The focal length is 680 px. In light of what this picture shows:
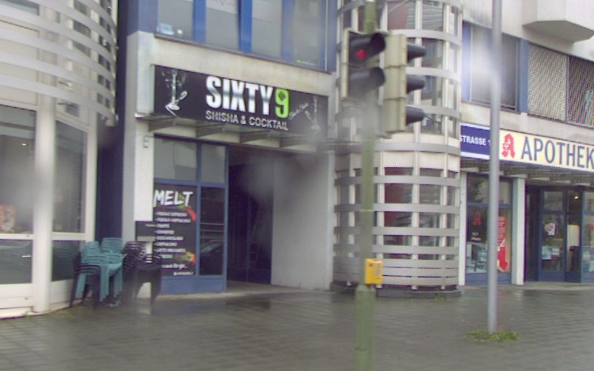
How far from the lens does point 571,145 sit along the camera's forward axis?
72.8ft

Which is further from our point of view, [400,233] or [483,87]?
[483,87]

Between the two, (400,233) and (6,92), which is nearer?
(6,92)

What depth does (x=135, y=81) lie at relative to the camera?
42.1 feet

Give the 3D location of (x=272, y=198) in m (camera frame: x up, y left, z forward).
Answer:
(-0.33, 0.66, 17.51)

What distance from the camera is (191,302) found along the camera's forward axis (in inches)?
488

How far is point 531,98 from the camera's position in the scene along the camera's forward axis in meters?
21.3

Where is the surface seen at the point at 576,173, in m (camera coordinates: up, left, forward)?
(0.29, -8.16, 21.65)

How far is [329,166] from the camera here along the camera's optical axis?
52.3 ft

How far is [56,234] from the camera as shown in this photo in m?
10.9

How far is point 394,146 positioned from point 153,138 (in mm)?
5203

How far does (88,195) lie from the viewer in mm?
12310

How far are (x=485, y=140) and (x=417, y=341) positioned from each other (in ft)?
37.4

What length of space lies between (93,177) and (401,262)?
665 cm

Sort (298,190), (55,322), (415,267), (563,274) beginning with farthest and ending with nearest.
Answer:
1. (563,274)
2. (298,190)
3. (415,267)
4. (55,322)

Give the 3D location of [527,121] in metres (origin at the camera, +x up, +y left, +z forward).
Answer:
(1.74, -6.58, 21.06)

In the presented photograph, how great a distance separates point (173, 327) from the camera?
30.9 ft

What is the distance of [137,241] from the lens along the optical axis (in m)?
12.6

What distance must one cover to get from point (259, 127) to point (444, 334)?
6.45 meters

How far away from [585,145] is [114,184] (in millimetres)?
15601

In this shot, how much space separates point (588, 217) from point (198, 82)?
1620cm

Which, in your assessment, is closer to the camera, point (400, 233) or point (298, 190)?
point (400, 233)

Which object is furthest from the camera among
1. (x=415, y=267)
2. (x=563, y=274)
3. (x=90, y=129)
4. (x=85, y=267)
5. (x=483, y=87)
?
(x=563, y=274)
